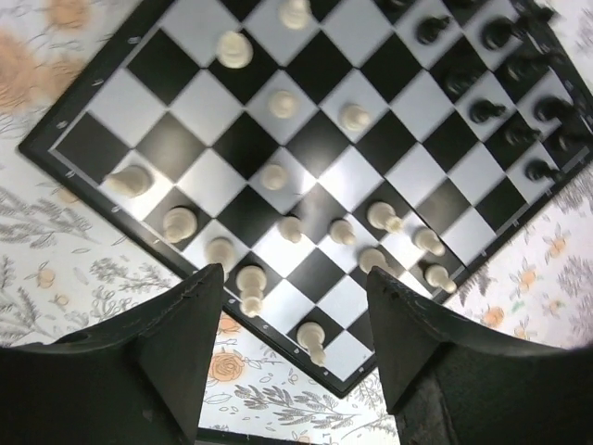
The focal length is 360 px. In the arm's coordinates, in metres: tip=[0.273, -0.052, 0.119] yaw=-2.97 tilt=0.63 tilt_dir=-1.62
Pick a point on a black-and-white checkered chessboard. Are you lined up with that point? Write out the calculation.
Black-and-white checkered chessboard: pixel (155, 104)
Spot straight below the gripper: (273, 221)
Gap right in the picture: about -0.068 m
Gap up in the picture: about 0.072 m
Picture right, in the arm's axes = (cos(yaw), sin(yaw)) = (cos(-2.97), sin(-2.97)) = (-0.985, -0.171)
Picture up, in the arm's axes = (-sin(yaw), cos(yaw)) = (0.171, -0.985)
Move = gap right * picture right + gap up * picture up = -0.068 * (-0.985, -0.171) + 0.072 * (0.171, -0.985) = (0.079, -0.059) m
Target = tip + move = (0.273, -0.052) + (0.079, -0.059) = (0.352, -0.111) m
Length of the move = sqrt(0.079^2 + (-0.059)^2) = 0.099 m
Lined up (within 0.02 m)? 0.099 >= 0.02, so no
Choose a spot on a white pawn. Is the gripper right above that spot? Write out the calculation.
White pawn: pixel (309, 334)
Spot straight below the gripper: (273, 221)
Gap right in the picture: about 0.025 m
Gap up in the picture: about -0.082 m
Picture right, in the arm's axes = (cos(yaw), sin(yaw)) = (cos(-2.97), sin(-2.97)) = (-0.985, -0.171)
Picture up, in the arm's axes = (-sin(yaw), cos(yaw)) = (0.171, -0.985)
Move = gap right * picture right + gap up * picture up = 0.025 * (-0.985, -0.171) + (-0.082) * (0.171, -0.985) = (-0.039, 0.076) m
Target = tip + move = (0.273, -0.052) + (-0.039, 0.076) = (0.234, 0.024) m
Length of the move = sqrt((-0.039)^2 + 0.076^2) = 0.085 m
Lined up (within 0.02 m)? 0.085 >= 0.02, so no
